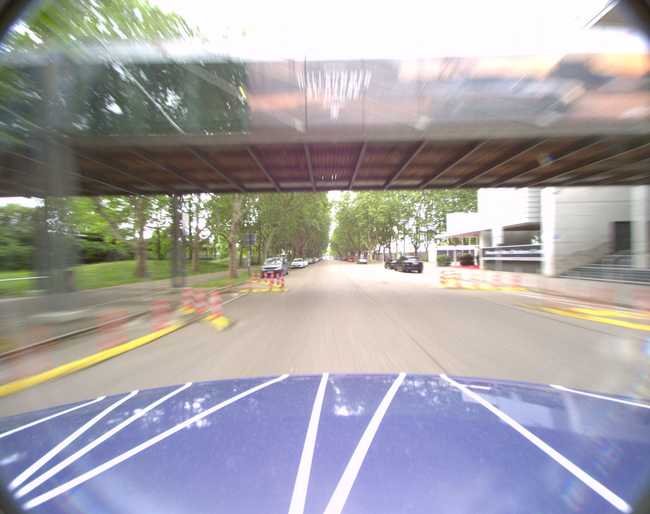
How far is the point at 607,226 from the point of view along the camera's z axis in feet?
50.6

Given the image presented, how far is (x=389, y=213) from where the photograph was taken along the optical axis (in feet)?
181

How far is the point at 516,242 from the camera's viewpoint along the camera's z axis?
2491 centimetres

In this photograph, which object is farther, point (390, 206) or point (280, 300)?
point (390, 206)

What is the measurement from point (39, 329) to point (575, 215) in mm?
26578

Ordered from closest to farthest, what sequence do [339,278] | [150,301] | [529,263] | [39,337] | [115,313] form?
[39,337] < [115,313] < [150,301] < [339,278] < [529,263]

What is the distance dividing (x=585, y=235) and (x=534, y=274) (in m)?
4.16

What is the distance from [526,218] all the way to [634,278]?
7870 mm

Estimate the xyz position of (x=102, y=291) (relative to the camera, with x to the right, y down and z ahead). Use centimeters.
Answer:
(-1228, 174, 1254)

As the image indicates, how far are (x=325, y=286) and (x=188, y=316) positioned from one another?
7076 mm

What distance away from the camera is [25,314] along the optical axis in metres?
7.69

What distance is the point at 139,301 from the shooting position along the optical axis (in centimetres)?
987

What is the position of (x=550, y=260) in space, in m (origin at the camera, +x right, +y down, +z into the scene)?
(15.38, 0.05, 15.69)

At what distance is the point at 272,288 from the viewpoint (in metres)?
13.4

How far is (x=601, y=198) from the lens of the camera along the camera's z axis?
15.4 m

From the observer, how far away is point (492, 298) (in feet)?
30.1

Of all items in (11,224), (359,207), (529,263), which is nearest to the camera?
(529,263)

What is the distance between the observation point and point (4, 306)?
348 inches

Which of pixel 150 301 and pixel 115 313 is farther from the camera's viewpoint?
pixel 150 301

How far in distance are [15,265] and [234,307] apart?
94.6ft

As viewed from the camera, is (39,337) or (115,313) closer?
(39,337)

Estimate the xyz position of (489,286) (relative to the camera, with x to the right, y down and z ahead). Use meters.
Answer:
(9.81, 1.63, 13.71)

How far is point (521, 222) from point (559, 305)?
14.3m
